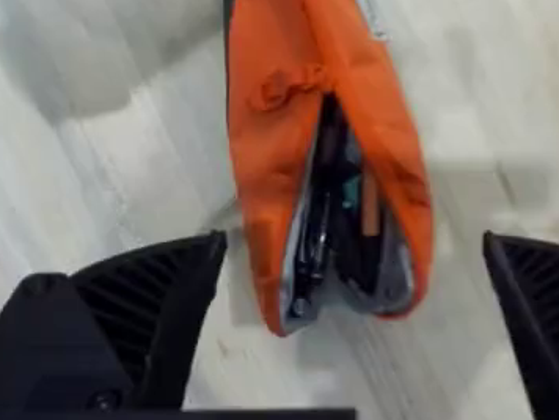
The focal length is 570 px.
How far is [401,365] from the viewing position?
14.88 inches

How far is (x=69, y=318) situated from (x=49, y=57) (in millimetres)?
283

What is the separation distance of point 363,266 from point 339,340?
0.066 meters

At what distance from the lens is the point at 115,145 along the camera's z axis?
0.380 m

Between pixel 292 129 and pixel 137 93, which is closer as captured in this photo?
pixel 292 129

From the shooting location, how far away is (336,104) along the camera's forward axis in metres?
0.285

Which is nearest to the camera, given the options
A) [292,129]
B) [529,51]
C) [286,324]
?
[292,129]

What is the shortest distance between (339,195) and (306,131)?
0.071 m

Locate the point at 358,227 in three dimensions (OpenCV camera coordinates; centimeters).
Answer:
(4.8, 1.0, 34.0)

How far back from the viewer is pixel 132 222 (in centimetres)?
38.5

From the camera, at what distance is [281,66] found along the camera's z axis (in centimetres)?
30.0

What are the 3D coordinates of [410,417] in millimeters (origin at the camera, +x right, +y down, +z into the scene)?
(88, 139, 381)

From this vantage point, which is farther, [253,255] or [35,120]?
[35,120]

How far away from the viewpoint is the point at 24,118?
0.384 meters

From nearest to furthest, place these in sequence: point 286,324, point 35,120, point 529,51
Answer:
point 286,324 < point 529,51 < point 35,120

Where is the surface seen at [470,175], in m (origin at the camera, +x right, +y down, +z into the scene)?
(0.123, -0.022, 0.359)

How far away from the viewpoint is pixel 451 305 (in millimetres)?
370

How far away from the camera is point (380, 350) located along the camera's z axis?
0.378 metres

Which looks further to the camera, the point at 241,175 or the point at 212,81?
the point at 212,81

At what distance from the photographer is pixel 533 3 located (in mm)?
340

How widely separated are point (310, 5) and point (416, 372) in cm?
24.3

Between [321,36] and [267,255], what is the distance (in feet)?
0.377

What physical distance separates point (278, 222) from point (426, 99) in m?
0.132
